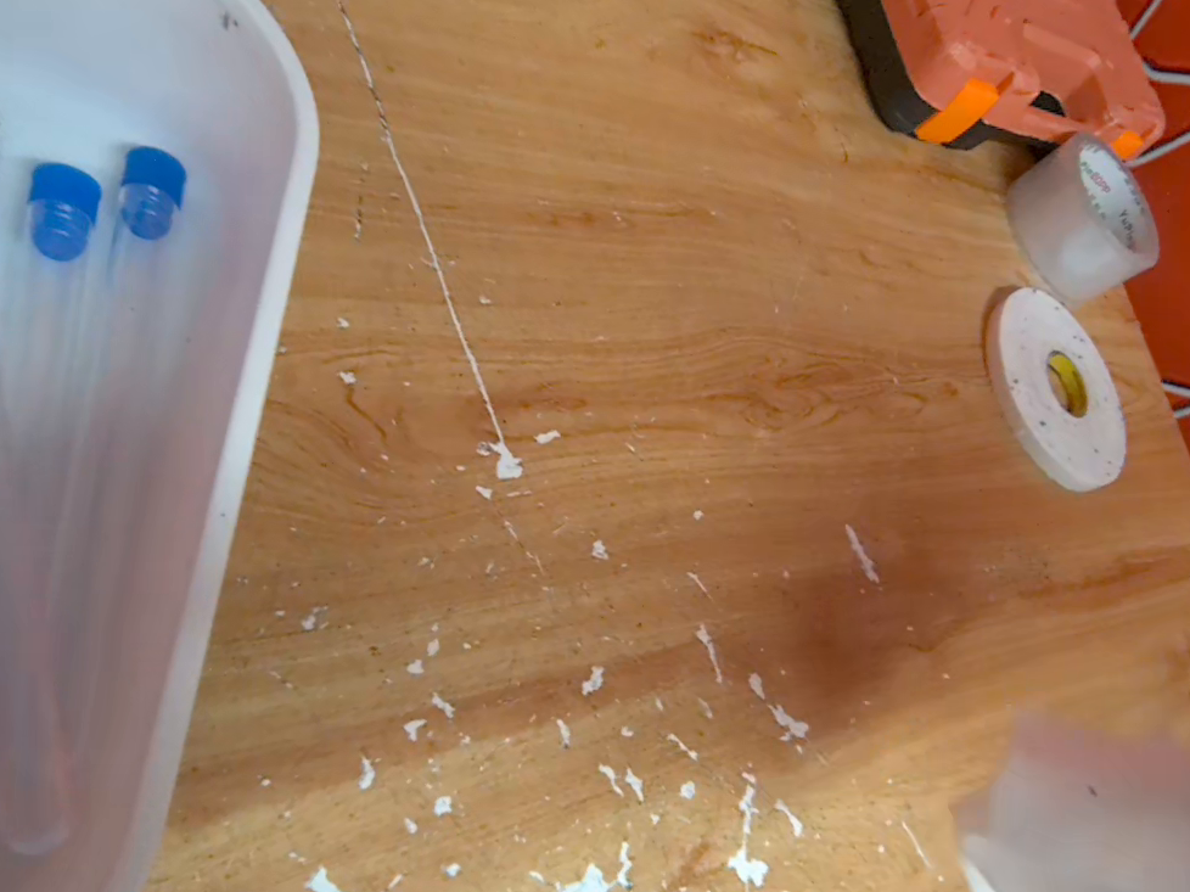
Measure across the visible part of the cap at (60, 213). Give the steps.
Actual size ≈ 2.7 cm
Edges: (52, 258), (70, 166)
Size in the image = √((70 - 52)² + (258 - 166)²) = 94 px
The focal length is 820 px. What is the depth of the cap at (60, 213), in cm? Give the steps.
Depth = focal length · actual size / size in the image = 820 · 2.7 / 94 = 23.6 cm
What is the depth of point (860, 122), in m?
0.48
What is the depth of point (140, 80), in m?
0.23
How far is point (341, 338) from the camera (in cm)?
26.5
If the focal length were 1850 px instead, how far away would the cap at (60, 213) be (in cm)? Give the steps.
Depth = focal length · actual size / size in the image = 1850 · 2.7 / 94 = 53.1 cm
